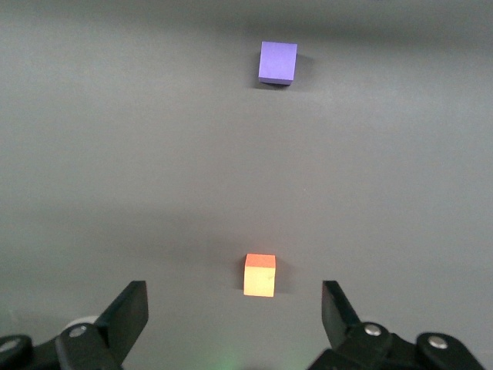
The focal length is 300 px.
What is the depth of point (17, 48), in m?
0.593
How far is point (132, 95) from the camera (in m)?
0.594
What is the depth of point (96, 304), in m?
0.686
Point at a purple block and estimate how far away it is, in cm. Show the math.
Location: (278, 55)
Edge pixels: (260, 61), (294, 64)
Apparent span = sqrt((294 - 260)^2 + (64 - 61)^2) = 34 px
Real span ≈ 5.8 cm
Distance = focal length * real span / apparent span = 300 * 5.8 / 34 = 51.2 cm
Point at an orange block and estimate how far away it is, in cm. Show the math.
Location: (259, 265)
Edge pixels: (258, 295), (261, 254)
Apparent span = sqrt((261 - 258)^2 + (295 - 254)^2) = 41 px
Real span ≈ 8.1 cm
Distance = focal length * real span / apparent span = 300 * 8.1 / 41 = 59.3 cm
